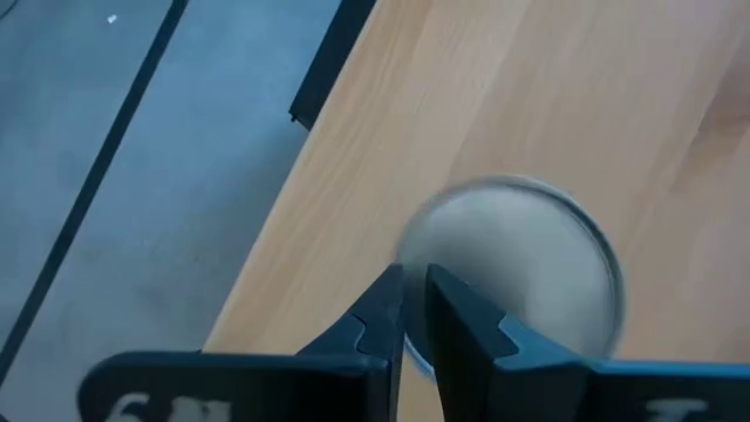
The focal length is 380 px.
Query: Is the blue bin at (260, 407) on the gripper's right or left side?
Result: Blue bin not found.
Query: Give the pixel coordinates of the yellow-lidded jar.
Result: No yellow-lidded jar in this image.
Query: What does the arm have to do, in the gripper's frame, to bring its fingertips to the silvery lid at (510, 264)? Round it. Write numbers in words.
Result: Three centimetres right; zero centimetres up; zero centimetres forward.
